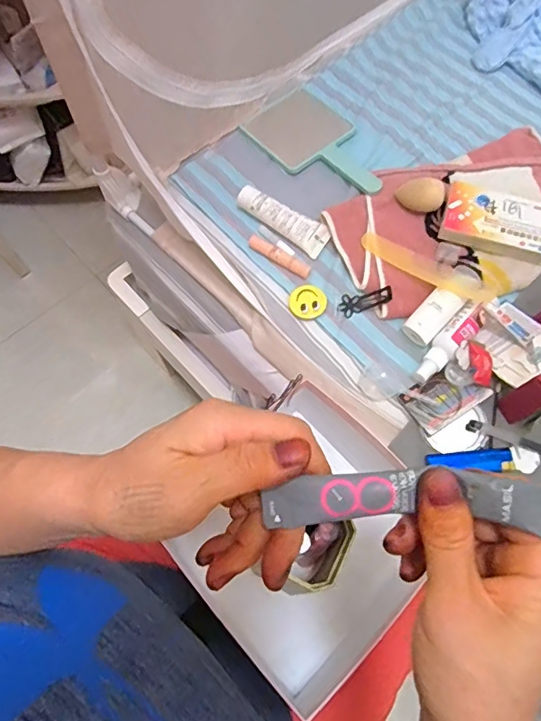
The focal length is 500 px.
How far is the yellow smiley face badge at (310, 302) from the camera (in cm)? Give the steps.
Edge pixels: (287, 302), (327, 302)
True size ≈ 4.6 cm
Apparent size = 327 - 287 = 40 px
Depth = focal length · true size / apparent size = 500 · 4.6 / 40 = 57.5 cm
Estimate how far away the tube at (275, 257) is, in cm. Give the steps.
Edge pixels: (248, 240), (309, 274)
True size ≈ 8.3 cm
Apparent size = √((309 - 248)² + (274 - 240)²) = 70 px
Depth = focal length · true size / apparent size = 500 · 8.3 / 70 = 59.3 cm
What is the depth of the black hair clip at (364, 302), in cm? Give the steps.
Edge pixels: (337, 309), (392, 290)
True size ≈ 6.5 cm
Apparent size = √((392 - 337)² + (309 - 290)²) = 58 px
Depth = focal length · true size / apparent size = 500 · 6.5 / 58 = 56.0 cm
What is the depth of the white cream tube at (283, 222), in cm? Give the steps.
Edge pixels: (242, 187), (324, 246)
True size ≈ 12.3 cm
Apparent size = √((324 - 242)² + (246 - 187)²) = 101 px
Depth = focal length · true size / apparent size = 500 · 12.3 / 101 = 60.9 cm
